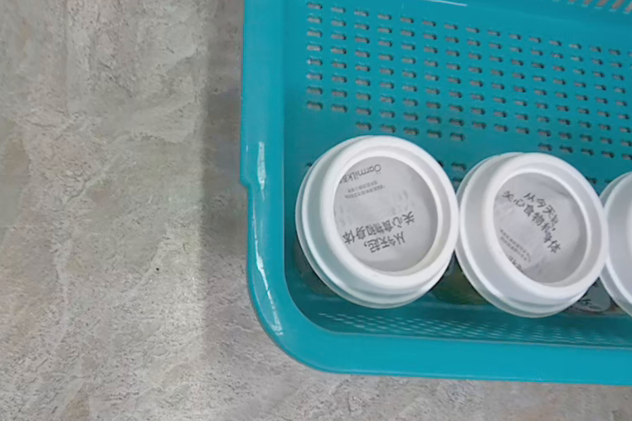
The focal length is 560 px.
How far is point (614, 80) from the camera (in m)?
0.370
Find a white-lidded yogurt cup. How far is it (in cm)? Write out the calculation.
Pixel: (376, 200)
Endpoints: (377, 135), (377, 307)
Size in the image = 307 - 135 = 172 px
Real size ~ 6.9 cm
Depth = focal length * real size / size in the image = 560 * 6.9 / 172 = 22.5 cm
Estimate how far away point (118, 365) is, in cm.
27.7
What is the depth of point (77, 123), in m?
0.299
